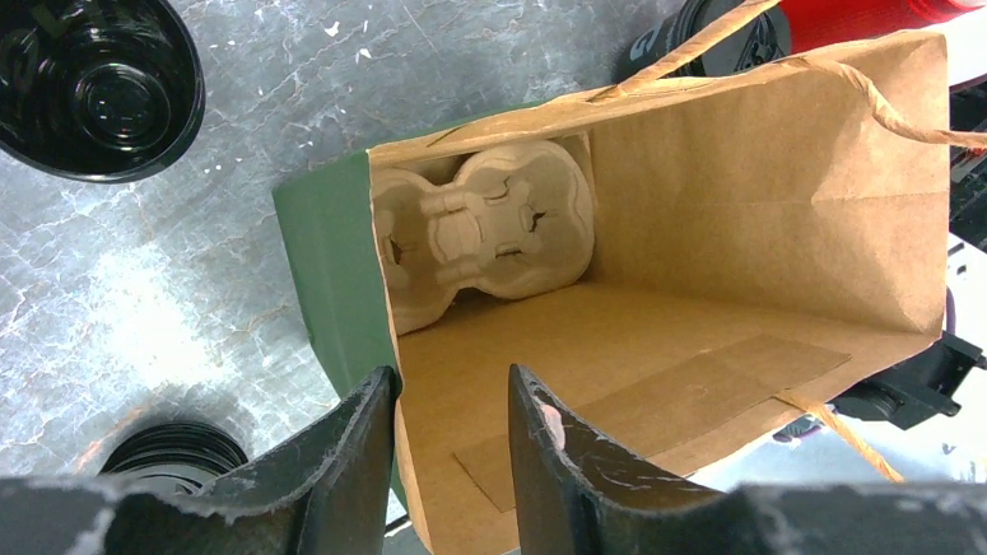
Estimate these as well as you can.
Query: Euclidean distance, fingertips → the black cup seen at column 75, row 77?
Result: Estimated at 27.8 cm.
